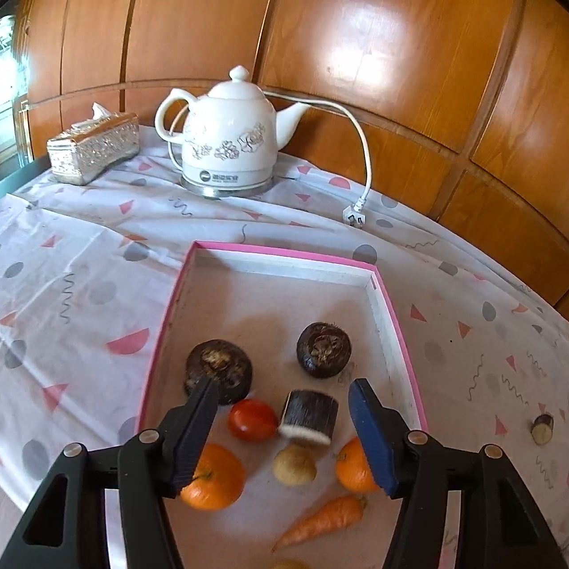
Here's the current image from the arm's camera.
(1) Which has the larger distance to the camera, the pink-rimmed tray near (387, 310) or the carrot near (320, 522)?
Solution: the pink-rimmed tray
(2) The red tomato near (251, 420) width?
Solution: 3.2 centimeters
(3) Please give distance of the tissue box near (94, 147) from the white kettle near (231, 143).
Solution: 27.5 centimeters
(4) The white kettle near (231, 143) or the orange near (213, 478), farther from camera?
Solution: the white kettle
